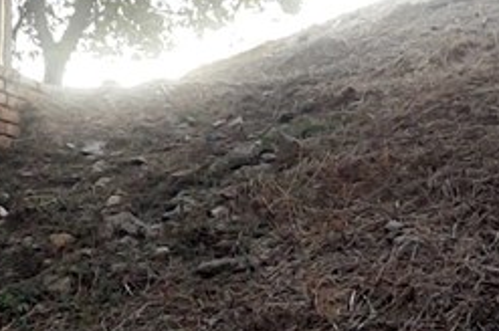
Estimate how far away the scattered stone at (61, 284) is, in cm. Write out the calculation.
Edge pixels: (45, 285), (73, 285)
Actual span ≈ 15.6 cm
Span in the image = 73 - 45 = 28 px
Focal length ≈ 1010 px
Distance from the camera = focal length * actual span / span in the image = 1010 * 15.6 / 28 = 562.7 cm
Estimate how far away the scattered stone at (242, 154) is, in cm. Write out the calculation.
Edge pixels: (220, 164), (263, 150)
Actual span ≈ 30.8 cm
Span in the image = sqrt((263 - 220)^2 + (164 - 150)^2) = 45 px
Distance from the camera = focal length * actual span / span in the image = 1010 * 30.8 / 45 = 691.3 cm
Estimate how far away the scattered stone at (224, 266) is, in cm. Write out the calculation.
Edge pixels: (194, 271), (253, 262)
Actual span ≈ 30.6 cm
Span in the image = sqrt((253 - 194)^2 + (271 - 262)^2) = 60 px
Distance from the camera = focal length * actual span / span in the image = 1010 * 30.6 / 60 = 515.1 cm
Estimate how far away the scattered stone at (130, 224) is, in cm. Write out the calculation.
Edge pixels: (105, 221), (149, 227)
Actual span ≈ 27.0 cm
Span in the image = sqrt((149 - 105)^2 + (227 - 221)^2) = 44 px
Distance from the camera = focal length * actual span / span in the image = 1010 * 27.0 / 44 = 619.8 cm
